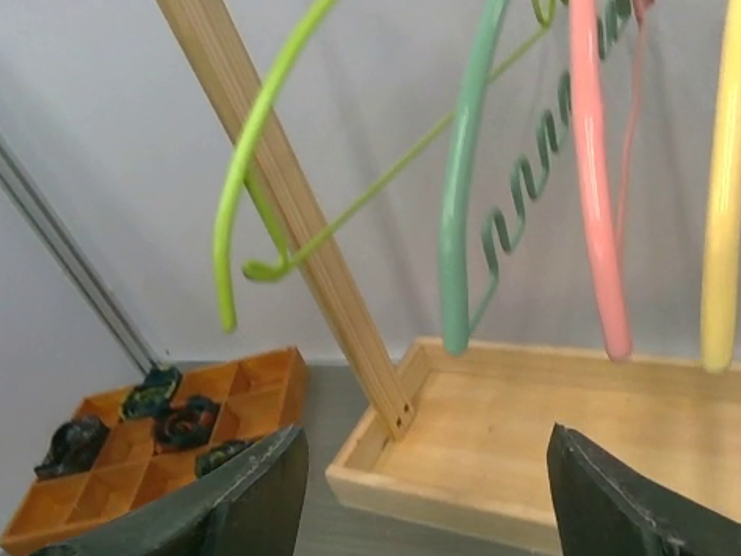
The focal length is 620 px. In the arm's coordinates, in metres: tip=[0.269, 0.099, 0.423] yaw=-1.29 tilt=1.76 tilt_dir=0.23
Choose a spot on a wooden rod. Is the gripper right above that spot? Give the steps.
Wooden rod: at (212, 27)
Spot straight below the gripper: below the image
Offset right in the image ≈ -0.149 m
Offset up in the image ≈ 0.393 m
Image right, in the arm's axes = (cos(yaw), sin(yaw)) = (cos(-1.29), sin(-1.29)) = (0.277, -0.961)
Image up, in the arm's axes = (-sin(yaw), cos(yaw)) = (0.961, 0.277)
Move = offset right × image right + offset up × image up = -0.149 × (0.277, -0.961) + 0.393 × (0.961, 0.277) = (0.336, 0.252) m
New position = tip + move = (0.269, 0.099) + (0.336, 0.252) = (0.605, 0.351) m
Distance to move = √(0.336² + 0.252²) = 0.420 m
Lined up (within 0.02 m)? 0.420 ≥ 0.02, so no
